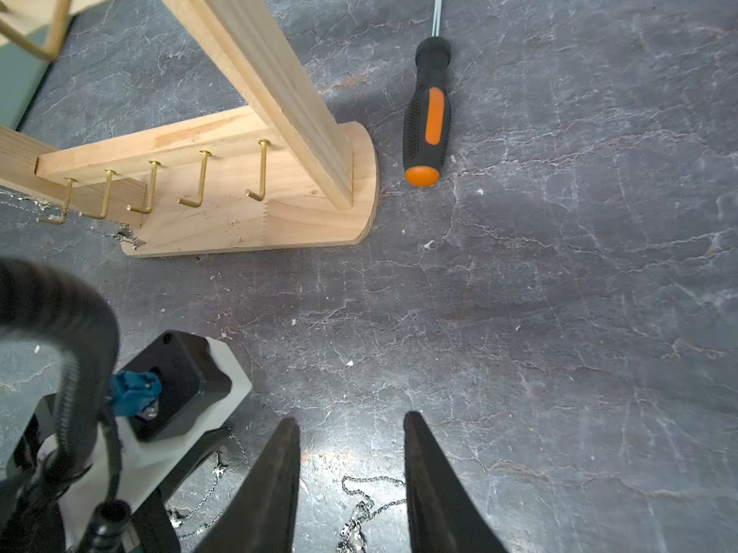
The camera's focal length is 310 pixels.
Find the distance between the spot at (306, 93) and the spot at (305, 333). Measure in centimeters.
Somewhere around 15.0 cm.

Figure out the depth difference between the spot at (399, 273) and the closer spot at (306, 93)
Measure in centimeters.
Looks like 5.9 cm.

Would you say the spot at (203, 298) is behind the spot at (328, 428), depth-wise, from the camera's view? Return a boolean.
True

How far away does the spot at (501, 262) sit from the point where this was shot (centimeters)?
That's 20.6 cm.

